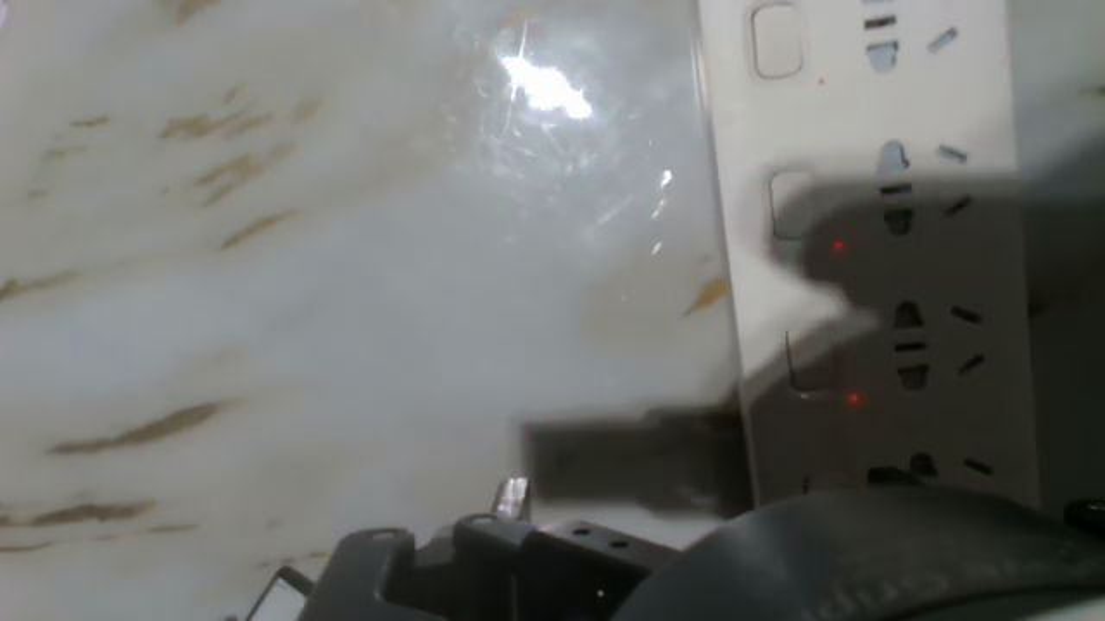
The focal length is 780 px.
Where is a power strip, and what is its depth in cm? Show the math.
Location: (860, 92)
Edge pixels: (731, 262), (1019, 242)
Size in the image = sqrt((1019 - 731)^2 + (262 - 242)^2) = 289 px
True size: about 7.3 cm
Distance from the camera = focal length * true size / size in the image = 780 * 7.3 / 289 = 19.7 cm
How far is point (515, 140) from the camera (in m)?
0.239
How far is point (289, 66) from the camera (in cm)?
24.2
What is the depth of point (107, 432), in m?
0.271
